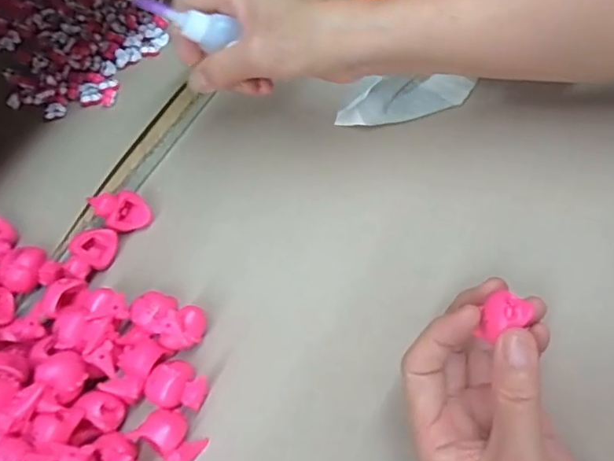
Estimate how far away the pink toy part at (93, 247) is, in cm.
32.9
